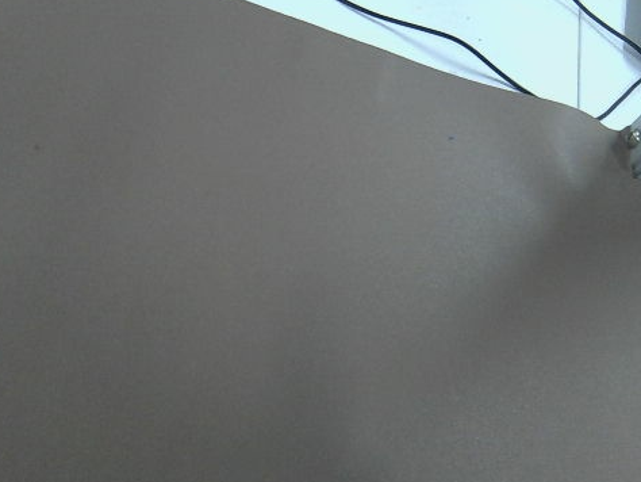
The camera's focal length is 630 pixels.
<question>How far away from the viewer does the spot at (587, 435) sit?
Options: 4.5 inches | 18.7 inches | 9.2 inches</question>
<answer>9.2 inches</answer>
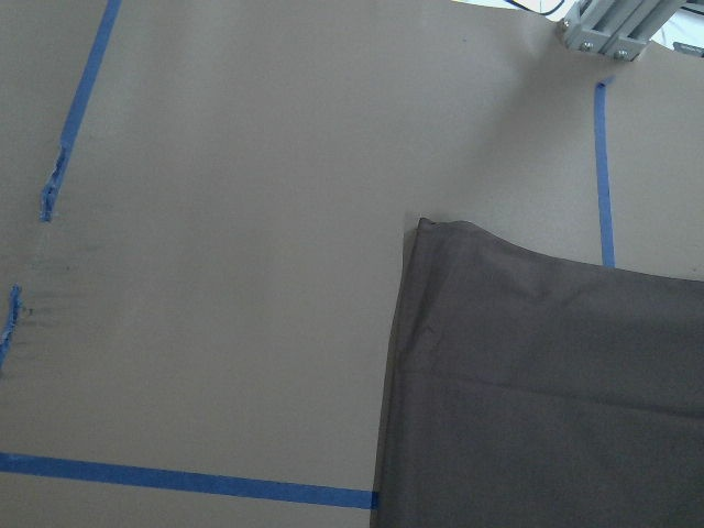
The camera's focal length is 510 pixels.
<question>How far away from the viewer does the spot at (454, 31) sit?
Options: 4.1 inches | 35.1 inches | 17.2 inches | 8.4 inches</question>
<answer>17.2 inches</answer>
